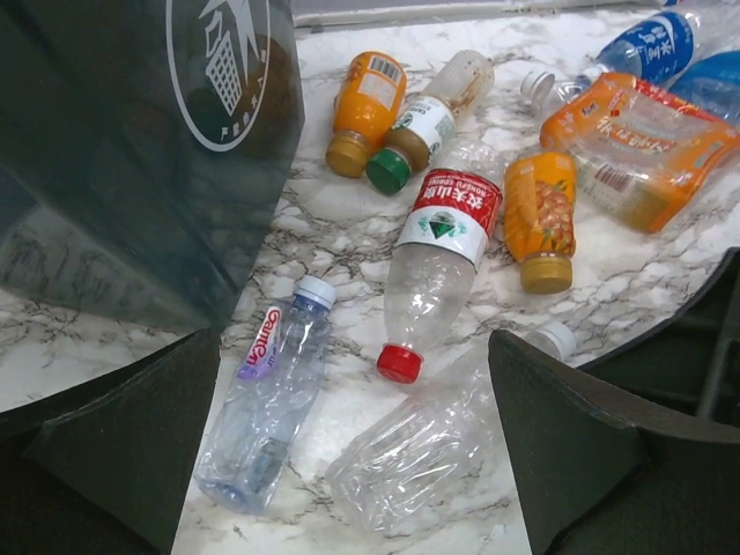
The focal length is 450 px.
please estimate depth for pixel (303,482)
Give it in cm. 33.4
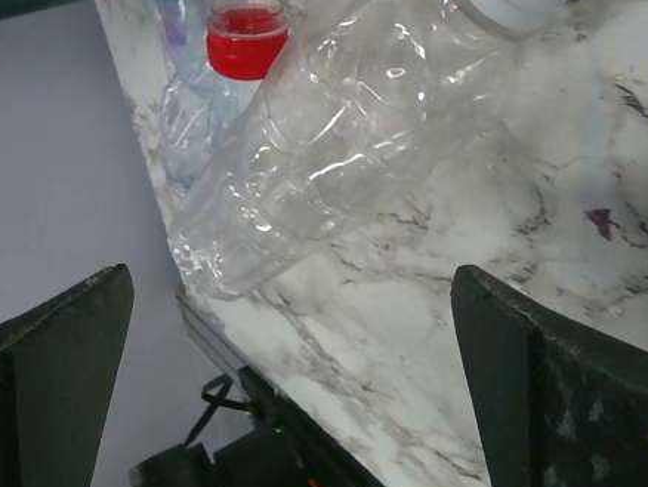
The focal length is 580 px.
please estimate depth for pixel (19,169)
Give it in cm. 57.2
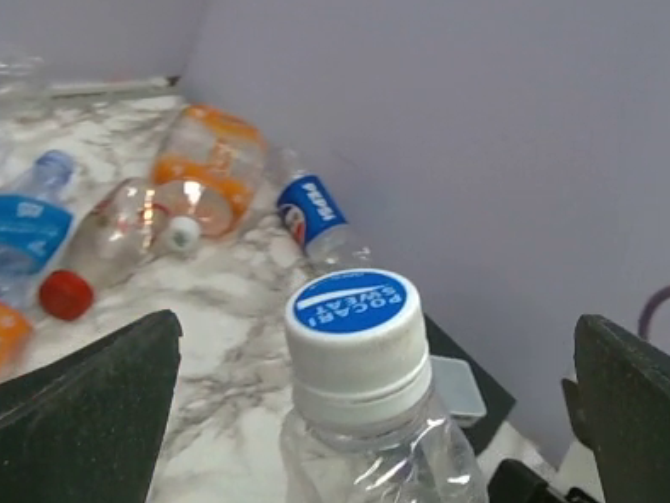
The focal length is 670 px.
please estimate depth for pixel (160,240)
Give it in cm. 65.5
